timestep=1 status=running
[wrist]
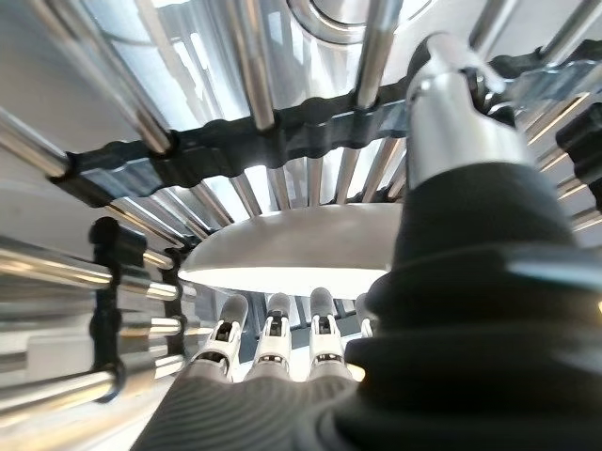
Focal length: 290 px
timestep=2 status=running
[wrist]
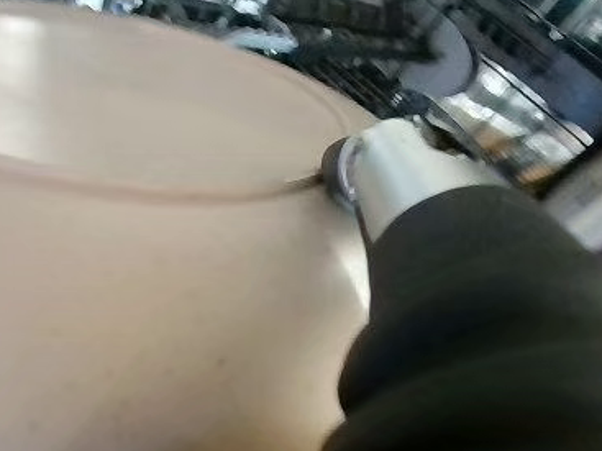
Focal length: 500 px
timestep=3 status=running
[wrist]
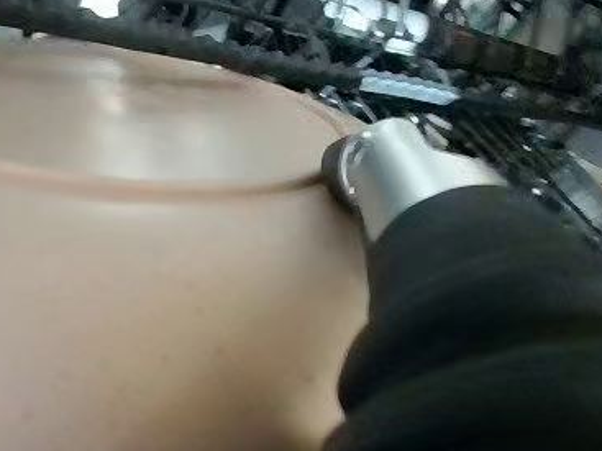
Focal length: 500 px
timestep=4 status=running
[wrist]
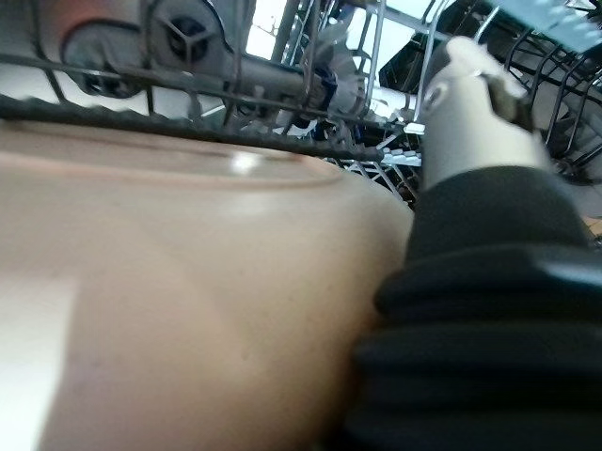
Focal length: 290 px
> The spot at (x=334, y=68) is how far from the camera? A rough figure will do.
approx. 7 inches
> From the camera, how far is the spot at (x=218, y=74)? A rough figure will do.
approx. 6 inches
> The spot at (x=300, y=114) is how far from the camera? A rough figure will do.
approx. 7 inches
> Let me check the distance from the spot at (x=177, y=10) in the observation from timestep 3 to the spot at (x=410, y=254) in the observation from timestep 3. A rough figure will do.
approx. 6 inches
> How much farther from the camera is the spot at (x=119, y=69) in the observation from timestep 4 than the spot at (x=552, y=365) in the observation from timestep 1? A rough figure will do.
4 inches
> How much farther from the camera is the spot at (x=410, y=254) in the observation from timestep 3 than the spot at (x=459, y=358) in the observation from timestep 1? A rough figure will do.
1 inch
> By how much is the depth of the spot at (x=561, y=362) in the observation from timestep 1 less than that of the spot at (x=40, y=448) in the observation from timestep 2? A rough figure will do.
1 inch
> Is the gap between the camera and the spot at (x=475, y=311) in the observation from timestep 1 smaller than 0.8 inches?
no
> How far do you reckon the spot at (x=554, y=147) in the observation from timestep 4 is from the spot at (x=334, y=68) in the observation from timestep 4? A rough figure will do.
approx. 9 inches
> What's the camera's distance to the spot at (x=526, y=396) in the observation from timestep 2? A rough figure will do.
approx. 2 inches
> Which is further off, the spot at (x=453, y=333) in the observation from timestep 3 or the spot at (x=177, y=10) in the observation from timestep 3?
the spot at (x=177, y=10) in the observation from timestep 3
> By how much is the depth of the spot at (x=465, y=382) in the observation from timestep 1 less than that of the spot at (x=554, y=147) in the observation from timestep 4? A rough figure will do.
9 inches
